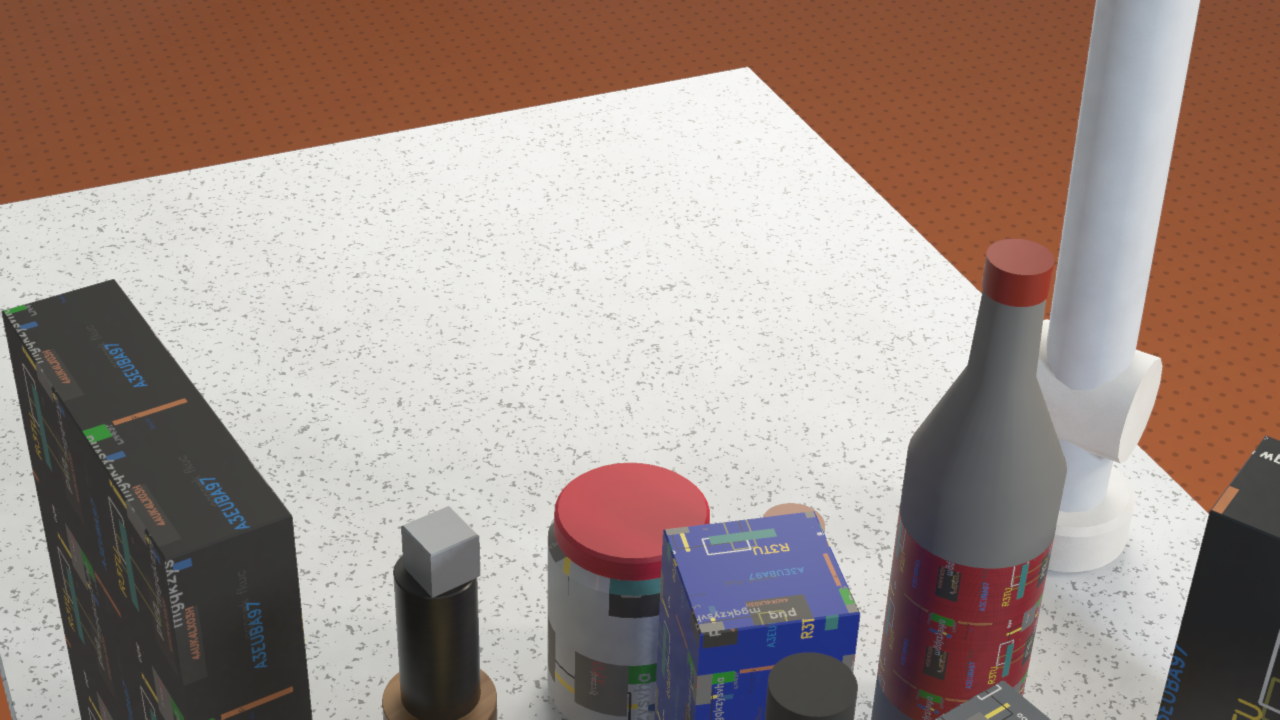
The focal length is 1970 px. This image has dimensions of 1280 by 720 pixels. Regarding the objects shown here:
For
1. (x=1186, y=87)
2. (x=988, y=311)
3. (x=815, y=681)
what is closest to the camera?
(x=815, y=681)

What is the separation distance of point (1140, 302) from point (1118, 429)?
0.074m

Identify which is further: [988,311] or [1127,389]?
[1127,389]

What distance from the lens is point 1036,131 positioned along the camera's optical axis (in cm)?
334.0

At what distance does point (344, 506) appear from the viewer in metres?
1.193

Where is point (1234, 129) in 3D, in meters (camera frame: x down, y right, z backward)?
(-0.394, 1.016, -3.365)

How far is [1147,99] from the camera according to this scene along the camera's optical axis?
3.203 feet

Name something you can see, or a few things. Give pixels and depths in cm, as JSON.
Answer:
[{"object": "cube", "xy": [440, 551], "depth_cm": 90.9}, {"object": "cylinder", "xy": [437, 648], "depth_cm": 94.1}]

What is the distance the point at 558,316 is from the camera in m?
1.365

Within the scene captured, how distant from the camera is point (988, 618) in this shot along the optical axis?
952 mm

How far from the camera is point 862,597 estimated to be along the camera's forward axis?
1.140 metres

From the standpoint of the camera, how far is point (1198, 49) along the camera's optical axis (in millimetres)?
3610

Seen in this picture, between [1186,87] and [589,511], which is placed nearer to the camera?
[589,511]

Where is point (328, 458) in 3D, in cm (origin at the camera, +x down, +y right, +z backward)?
(6.2, -19.5, -123.0)

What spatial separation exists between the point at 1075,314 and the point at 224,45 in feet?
8.820

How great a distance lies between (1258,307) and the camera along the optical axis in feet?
9.579

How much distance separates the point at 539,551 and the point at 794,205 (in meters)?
0.439

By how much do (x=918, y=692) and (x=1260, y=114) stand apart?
266.1cm
